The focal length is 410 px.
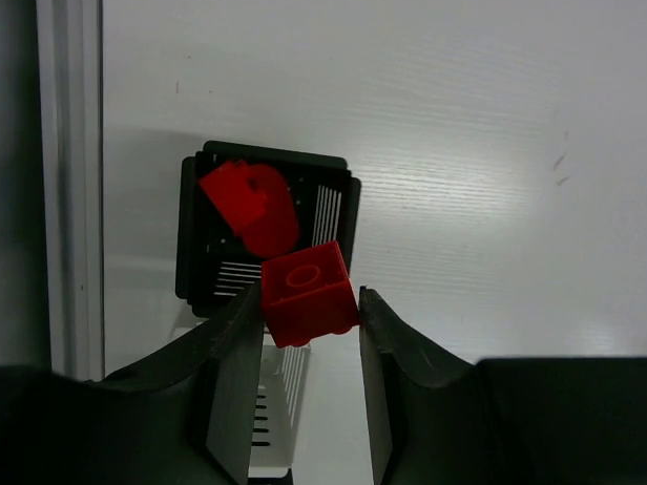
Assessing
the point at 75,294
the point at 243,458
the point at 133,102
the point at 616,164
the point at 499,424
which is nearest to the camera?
the point at 499,424

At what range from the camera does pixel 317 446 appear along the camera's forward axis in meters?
0.35

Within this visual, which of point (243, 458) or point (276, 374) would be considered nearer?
point (243, 458)

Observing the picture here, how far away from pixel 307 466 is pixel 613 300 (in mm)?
321

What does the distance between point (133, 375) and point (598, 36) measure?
0.40m

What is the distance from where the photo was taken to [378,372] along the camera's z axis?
0.08 m

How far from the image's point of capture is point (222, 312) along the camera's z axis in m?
0.12

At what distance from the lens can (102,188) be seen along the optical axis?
11.17 inches

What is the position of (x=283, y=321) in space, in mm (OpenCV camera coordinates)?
(-13, 26, 136)

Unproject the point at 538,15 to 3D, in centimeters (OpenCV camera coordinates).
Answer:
(16.3, -17.3, 30.8)

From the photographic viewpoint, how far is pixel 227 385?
0.09m

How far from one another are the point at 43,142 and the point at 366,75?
0.23 metres

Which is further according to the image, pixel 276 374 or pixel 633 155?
pixel 633 155

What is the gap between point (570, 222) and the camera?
0.35 metres

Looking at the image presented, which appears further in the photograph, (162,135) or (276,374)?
(276,374)

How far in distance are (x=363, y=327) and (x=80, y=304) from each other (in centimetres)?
26.5

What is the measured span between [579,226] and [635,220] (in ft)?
0.19

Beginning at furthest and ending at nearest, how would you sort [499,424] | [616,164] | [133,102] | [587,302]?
[587,302]
[616,164]
[133,102]
[499,424]

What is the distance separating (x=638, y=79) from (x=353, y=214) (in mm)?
301

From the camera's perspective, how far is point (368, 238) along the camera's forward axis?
1.058 ft

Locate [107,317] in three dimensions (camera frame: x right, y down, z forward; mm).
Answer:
(-157, 55, 301)

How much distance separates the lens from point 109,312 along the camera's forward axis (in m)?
0.30

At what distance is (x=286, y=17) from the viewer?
27.9cm
